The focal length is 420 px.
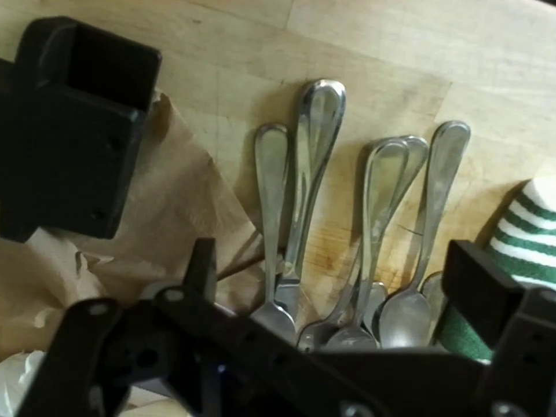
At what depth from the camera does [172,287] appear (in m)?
0.12

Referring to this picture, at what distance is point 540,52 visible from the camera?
224 mm

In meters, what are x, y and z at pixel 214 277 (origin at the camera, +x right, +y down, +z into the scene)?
(-0.023, 0.024, 0.148)

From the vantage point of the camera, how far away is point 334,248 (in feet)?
0.87

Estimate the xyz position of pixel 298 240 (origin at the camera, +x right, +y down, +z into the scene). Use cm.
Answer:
(1.2, 1.8, 24.9)

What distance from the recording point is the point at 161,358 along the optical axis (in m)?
0.11

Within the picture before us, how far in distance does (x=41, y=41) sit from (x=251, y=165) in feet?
0.38

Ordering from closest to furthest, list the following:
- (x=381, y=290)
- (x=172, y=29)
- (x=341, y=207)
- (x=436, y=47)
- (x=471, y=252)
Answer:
(x=471, y=252) → (x=172, y=29) → (x=436, y=47) → (x=341, y=207) → (x=381, y=290)

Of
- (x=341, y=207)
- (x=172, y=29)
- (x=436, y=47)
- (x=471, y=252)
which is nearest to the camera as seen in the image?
(x=471, y=252)

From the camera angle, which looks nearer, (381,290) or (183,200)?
(183,200)

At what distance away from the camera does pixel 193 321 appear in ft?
0.33

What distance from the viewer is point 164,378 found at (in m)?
0.11

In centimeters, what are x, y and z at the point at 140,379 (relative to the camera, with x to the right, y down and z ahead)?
(-3.8, 4.7, 11.3)

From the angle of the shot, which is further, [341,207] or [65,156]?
[341,207]

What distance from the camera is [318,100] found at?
213mm

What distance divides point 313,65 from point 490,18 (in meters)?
0.09

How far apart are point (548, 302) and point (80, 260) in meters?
0.22

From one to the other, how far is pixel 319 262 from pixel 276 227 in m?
0.04

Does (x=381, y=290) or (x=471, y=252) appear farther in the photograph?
(x=381, y=290)

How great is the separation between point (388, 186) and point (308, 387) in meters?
0.18

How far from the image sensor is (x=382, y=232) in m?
0.25

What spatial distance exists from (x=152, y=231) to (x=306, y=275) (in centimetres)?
9.9

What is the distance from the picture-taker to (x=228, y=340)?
89 mm
